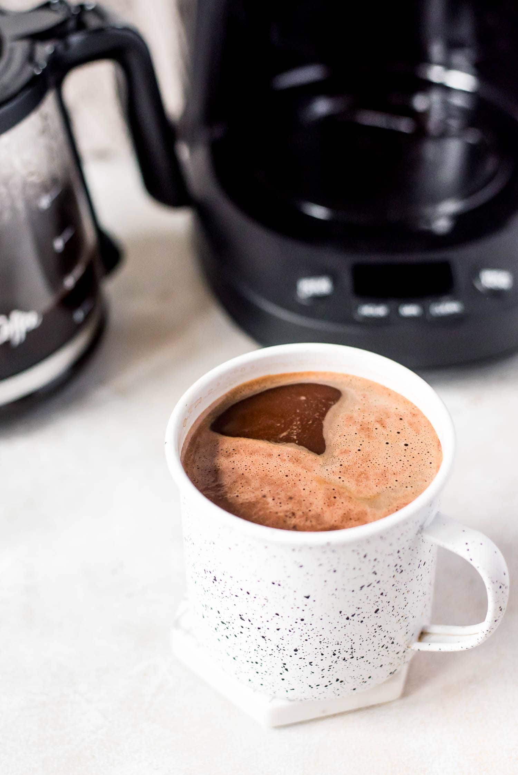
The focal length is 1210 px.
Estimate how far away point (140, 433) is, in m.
0.559
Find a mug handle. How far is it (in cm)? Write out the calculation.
Position in the image: (489, 576)
Endpoints: (463, 649), (471, 528)
Size in pixels = √((471 - 463)² + (649 - 528)²) = 121 px
Physical size ≈ 3.8 cm
Distance from the camera = focal length × physical size / size in pixels = 1210 × 3.8 / 121 = 38.0 cm
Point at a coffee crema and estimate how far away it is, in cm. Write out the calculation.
Position in the image: (312, 450)
Endpoints: (181, 453), (440, 450)
Size in pixels = √((440 - 181)² + (453 - 450)²) = 259 px
Physical size ≈ 8.7 cm
Distance from the camera = focal length × physical size / size in pixels = 1210 × 8.7 / 259 = 40.6 cm
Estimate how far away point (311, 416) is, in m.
0.423
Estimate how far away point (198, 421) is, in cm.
42.0
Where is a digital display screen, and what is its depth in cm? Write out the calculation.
Position in the image: (402, 280)
Endpoints: (353, 280), (452, 278)
Size in pixels = √((452 - 353)² + (280 - 278)²) = 99 px
Physical size ≈ 4.5 cm
Distance from the camera = focal length × physical size / size in pixels = 1210 × 4.5 / 99 = 55.0 cm
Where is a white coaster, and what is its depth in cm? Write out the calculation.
Position in the image: (264, 701)
Endpoints: (174, 653), (395, 699)
Size in pixels = √((395 - 174)² + (699 - 653)²) = 226 px
Physical size ≈ 8.0 cm
Distance from the camera = focal length × physical size / size in pixels = 1210 × 8.0 / 226 = 42.8 cm
